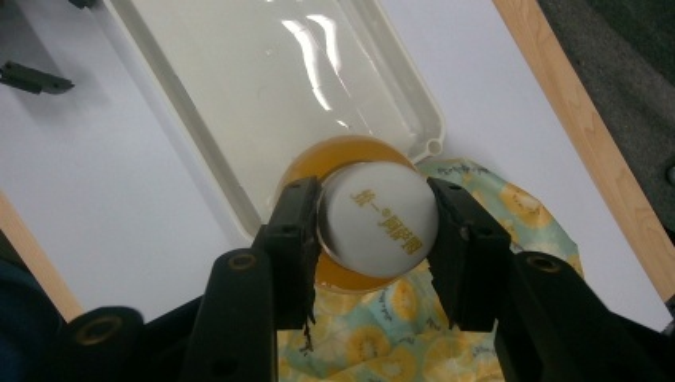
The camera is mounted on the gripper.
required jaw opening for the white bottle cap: 1.3 inches
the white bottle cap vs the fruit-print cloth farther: the fruit-print cloth
